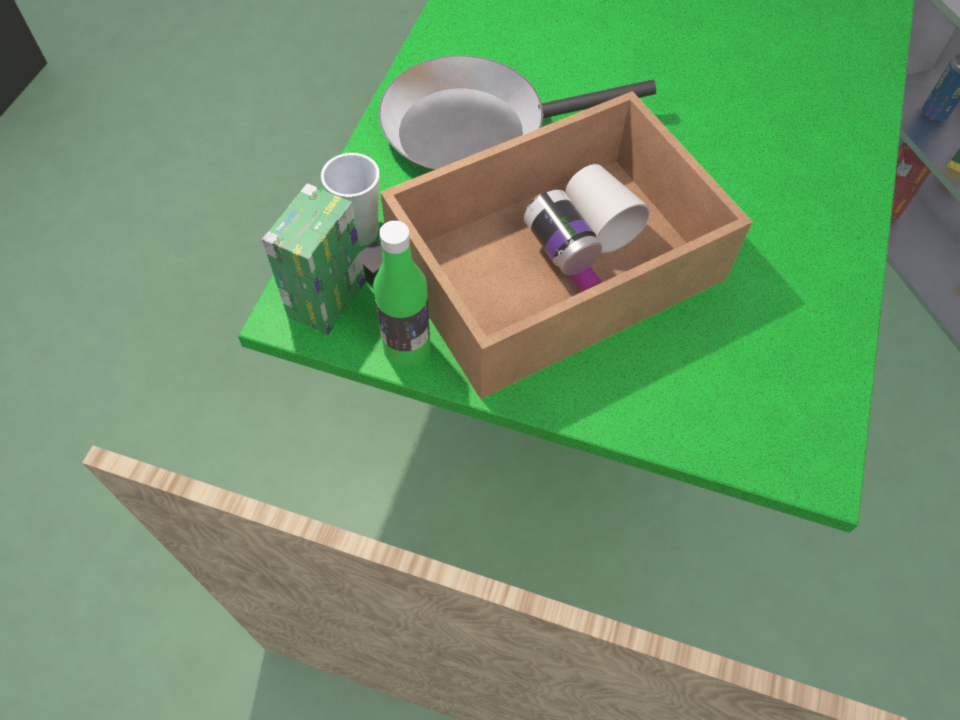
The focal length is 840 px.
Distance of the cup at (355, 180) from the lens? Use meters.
Approx. 1.12 metres

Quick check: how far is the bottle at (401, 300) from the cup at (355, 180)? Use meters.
Approx. 0.27 metres

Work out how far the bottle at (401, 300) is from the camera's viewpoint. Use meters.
Approx. 0.93 metres

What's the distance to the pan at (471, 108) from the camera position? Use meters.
Approx. 1.28 metres

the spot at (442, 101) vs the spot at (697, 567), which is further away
The spot at (697, 567)

